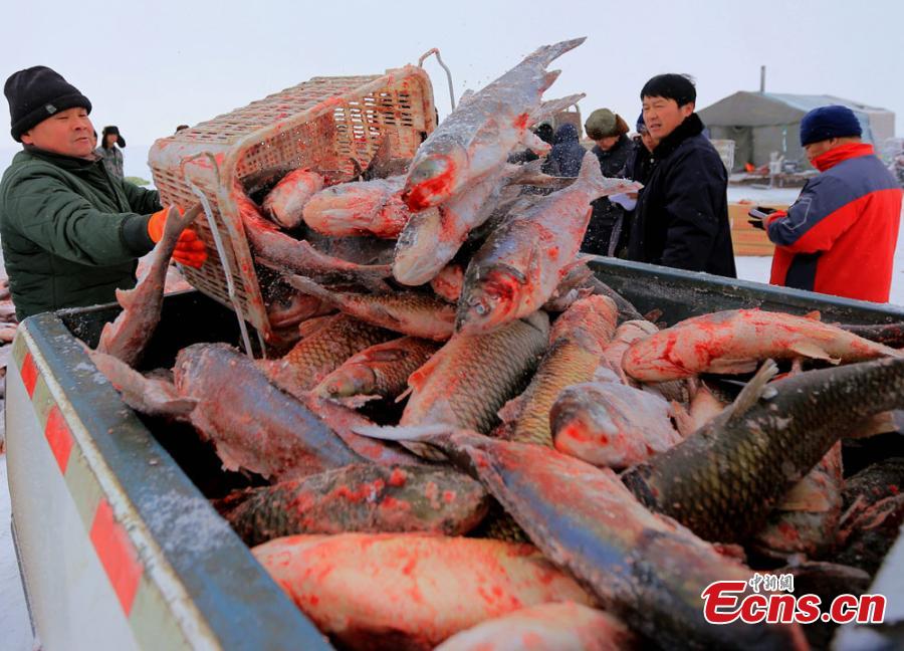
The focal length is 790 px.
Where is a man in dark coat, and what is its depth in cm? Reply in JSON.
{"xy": [681, 187], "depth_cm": 281.0}
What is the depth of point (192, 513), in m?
1.204
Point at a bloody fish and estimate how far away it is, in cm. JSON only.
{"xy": [360, 502], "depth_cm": 132.9}
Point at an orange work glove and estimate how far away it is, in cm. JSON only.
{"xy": [185, 241], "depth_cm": 209.6}
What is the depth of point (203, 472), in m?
1.698
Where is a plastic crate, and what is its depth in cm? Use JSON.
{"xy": [277, 152], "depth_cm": 235.1}
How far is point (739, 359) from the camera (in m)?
1.700
